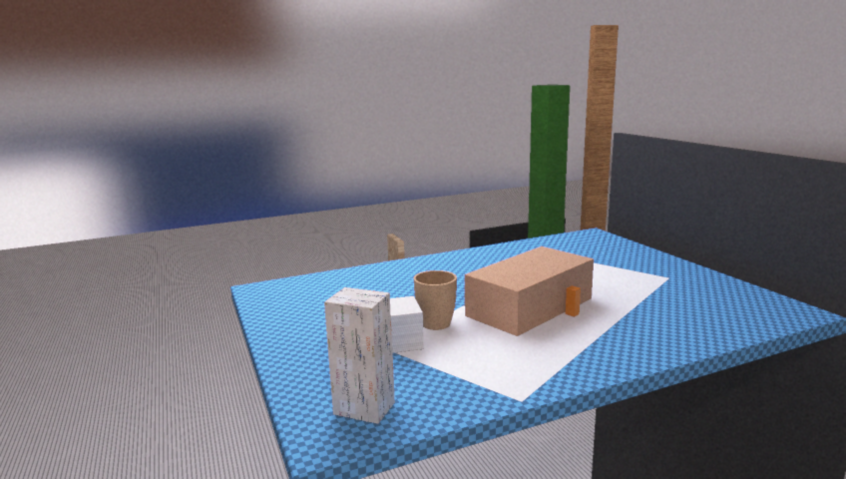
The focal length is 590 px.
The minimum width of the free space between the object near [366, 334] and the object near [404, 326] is 12.9 centimetres.
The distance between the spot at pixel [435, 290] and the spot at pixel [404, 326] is 8.9 centimetres.
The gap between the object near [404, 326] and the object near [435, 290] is 0.9 centimetres.
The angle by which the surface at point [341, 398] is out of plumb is 0 deg.
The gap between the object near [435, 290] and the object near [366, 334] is 21.8 centimetres.
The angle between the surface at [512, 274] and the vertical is 90 deg.
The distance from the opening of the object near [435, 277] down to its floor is 8.6 centimetres.
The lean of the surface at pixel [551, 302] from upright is 0 deg.
